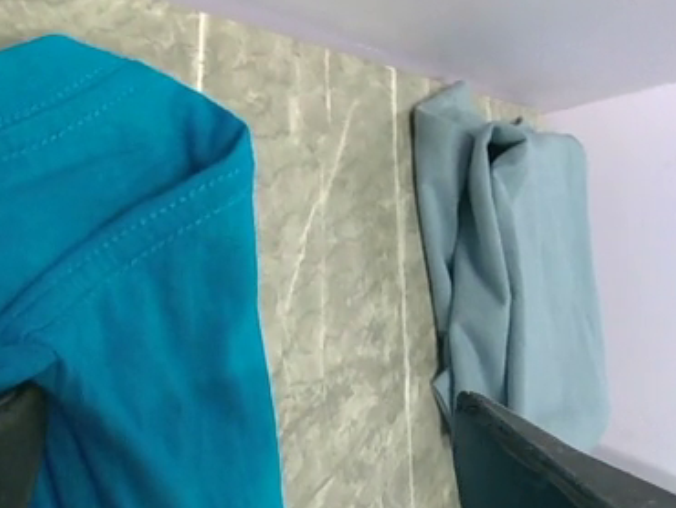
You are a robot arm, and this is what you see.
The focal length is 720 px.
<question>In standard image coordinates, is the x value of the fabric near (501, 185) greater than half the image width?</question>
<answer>Yes.</answer>
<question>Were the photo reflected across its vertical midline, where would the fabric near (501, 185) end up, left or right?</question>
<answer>Left.</answer>
